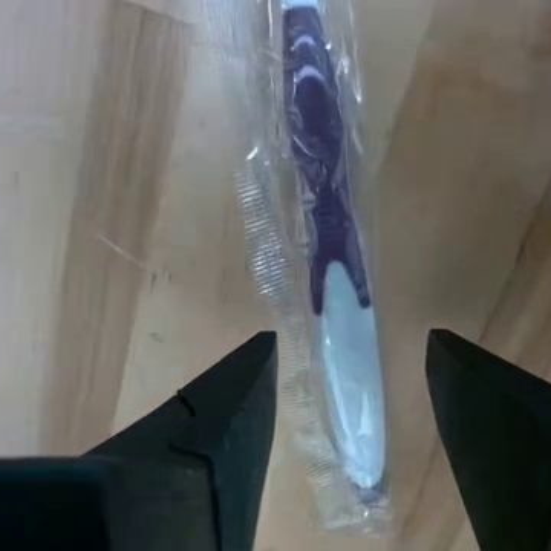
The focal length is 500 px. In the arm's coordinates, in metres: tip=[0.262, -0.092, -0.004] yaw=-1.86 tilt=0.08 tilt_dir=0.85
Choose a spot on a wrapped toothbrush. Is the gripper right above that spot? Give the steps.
Wrapped toothbrush: at (334, 291)
Where the gripper would land: (363, 350)
Error right in the picture ≈ -0.006 m
Error up in the picture ≈ 0.014 m
Picture right, in the arm's axes = (cos(yaw), sin(yaw)) = (cos(-1.86), sin(-1.86)) = (-0.285, -0.958)
Picture up, in the arm's axes = (-sin(yaw), cos(yaw)) = (0.958, -0.285)
Move = error right · picture right + error up · picture up = -0.006 · (-0.285, -0.958) + 0.014 · (0.958, -0.285) = (0.015, 0.002) m
Target = tip + move = (0.262, -0.092) + (0.015, 0.002) = (0.277, -0.090) m
Distance to move = √(0.015² + 0.002²) = 0.015 m
Lined up (within 0.02 m)? 0.015 < 0.02, so yes
